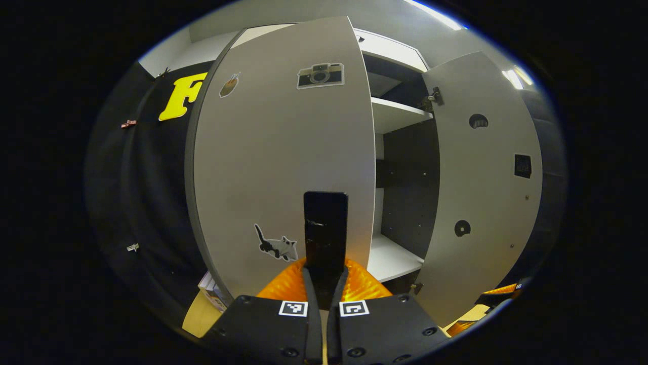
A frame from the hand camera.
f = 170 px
- From where this photo was taken, how far away is the spot at pixel (x=359, y=171) in m?
- approx. 0.131 meters
- What's the distance from my viewpoint to the spot at pixel (x=277, y=104) in m?
- approx. 0.129 meters
- What is the depth value of the spot at pixel (x=255, y=150) in m?
- approx. 0.132 meters
- How far off is the spot at pixel (x=337, y=118) from whoever took this picture in m?
- approx. 0.129 meters
- how far between the spot at pixel (x=337, y=118) and the spot at pixel (x=217, y=282)
Give it in m.
- approx. 0.261 meters
- Measure the straight-line distance from the spot at pixel (x=255, y=150) to the spot at pixel (x=359, y=171). Give it in m.
- approx. 0.092 meters
- How much distance separates the camera from the spot at pixel (x=217, y=282) in m?
- approx. 0.143 meters
